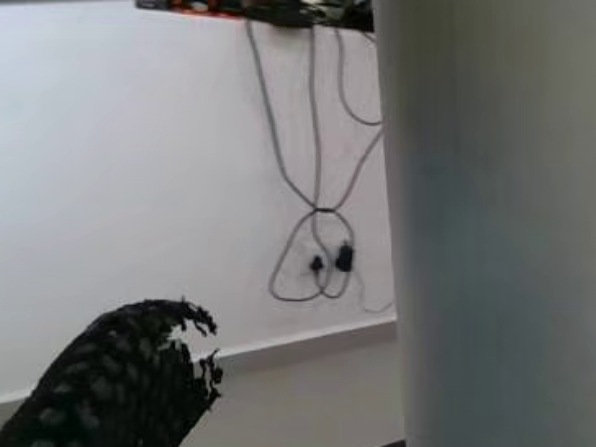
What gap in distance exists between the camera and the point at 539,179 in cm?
6.3

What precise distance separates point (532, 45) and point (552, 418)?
0.038m

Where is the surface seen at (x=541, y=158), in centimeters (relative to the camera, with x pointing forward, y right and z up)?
(6.3, 2.3, 0.6)

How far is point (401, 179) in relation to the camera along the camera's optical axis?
2.90 inches

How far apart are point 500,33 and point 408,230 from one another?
0.075 ft

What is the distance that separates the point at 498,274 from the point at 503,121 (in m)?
0.015

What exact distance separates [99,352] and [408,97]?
0.045 m

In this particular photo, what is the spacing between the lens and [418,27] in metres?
0.066

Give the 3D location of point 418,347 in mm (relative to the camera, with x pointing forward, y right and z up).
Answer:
(75, 14, -15)

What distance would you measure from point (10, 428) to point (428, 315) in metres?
0.045

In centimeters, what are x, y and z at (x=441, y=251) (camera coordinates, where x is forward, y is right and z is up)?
(7.0, 1.5, -0.3)

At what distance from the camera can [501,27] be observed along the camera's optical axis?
0.062m

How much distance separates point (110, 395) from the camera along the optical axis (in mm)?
72

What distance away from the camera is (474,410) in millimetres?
70

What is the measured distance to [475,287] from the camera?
68 millimetres

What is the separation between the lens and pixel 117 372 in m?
0.074

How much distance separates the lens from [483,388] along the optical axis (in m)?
0.069
